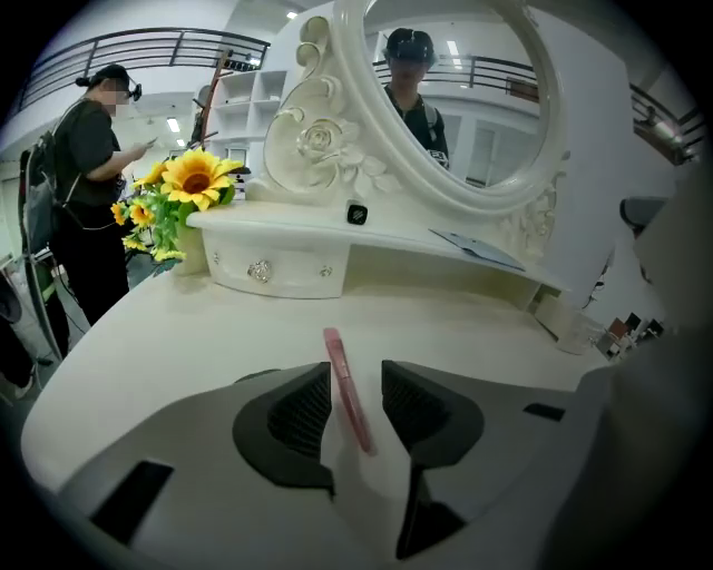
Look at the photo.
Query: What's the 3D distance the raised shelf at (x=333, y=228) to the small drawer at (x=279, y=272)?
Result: approx. 7.5 cm
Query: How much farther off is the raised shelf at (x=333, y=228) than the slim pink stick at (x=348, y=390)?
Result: approx. 3.8 cm
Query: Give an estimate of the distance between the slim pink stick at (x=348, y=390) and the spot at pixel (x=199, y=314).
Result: approx. 17.1 cm
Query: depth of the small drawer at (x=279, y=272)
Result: approx. 17.0 cm
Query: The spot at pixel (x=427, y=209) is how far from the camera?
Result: approx. 26.4 cm
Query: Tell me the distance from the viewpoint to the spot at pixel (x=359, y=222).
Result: approx. 17.4 cm
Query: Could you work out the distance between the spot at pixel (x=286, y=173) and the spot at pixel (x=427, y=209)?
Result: approx. 23.4 cm
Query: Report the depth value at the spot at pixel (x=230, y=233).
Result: approx. 13.8 cm
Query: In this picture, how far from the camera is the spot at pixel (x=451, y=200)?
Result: approx. 24.5 cm
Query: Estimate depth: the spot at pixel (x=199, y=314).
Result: approx. 14.2 cm
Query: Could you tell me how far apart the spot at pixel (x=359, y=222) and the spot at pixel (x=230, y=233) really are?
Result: approx. 13.2 cm
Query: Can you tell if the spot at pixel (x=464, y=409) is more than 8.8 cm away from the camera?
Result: no
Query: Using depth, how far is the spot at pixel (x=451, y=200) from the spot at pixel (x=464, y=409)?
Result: approx. 29.8 cm
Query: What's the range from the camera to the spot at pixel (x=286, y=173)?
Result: approx. 21.7 cm
